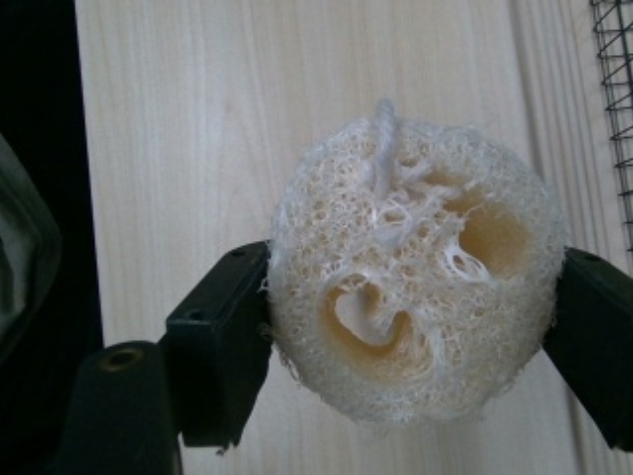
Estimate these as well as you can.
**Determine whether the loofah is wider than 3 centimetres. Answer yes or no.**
yes

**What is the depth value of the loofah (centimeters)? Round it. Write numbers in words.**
seven centimetres

